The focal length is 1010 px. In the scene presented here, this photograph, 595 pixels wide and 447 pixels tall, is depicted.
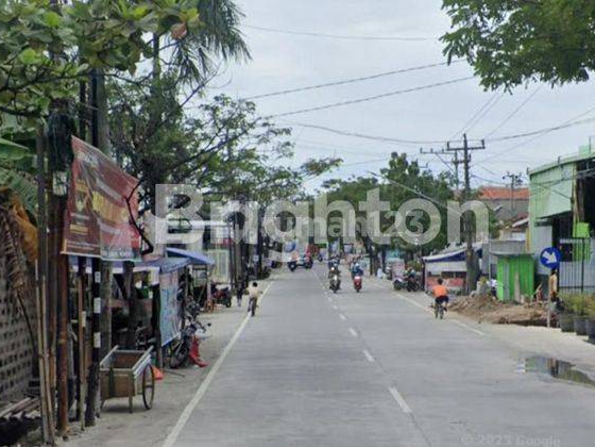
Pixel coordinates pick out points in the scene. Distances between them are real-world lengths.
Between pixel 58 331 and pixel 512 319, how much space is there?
24.7m

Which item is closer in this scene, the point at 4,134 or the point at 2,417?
the point at 2,417

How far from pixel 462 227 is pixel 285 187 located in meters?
26.7

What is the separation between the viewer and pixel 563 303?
101 ft

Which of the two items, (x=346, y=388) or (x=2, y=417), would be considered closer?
(x=2, y=417)

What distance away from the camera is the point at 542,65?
12065 millimetres

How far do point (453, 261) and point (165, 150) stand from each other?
117 ft

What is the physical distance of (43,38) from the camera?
6.79 metres

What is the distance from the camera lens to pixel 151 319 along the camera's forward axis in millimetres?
21143

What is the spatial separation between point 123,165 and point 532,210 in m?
28.6

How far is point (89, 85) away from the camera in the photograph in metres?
15.9

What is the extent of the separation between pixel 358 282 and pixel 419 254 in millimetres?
16885

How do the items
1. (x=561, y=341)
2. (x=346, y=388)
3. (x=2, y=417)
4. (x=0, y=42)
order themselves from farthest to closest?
(x=561, y=341)
(x=346, y=388)
(x=2, y=417)
(x=0, y=42)

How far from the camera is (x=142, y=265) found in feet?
68.9

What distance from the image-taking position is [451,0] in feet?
40.5

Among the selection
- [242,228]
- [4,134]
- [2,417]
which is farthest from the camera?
[242,228]

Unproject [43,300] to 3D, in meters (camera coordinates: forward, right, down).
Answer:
(11.27, -2.83, 0.86)

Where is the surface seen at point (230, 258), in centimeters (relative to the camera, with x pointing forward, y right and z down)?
(5811, -389, 199)

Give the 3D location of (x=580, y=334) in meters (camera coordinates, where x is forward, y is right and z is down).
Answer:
(28.33, 8.02, 3.15)

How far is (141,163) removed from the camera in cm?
2289

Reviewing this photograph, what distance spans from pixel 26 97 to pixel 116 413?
25.0 feet

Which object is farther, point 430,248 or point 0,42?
point 430,248

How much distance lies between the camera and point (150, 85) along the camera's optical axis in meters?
20.8
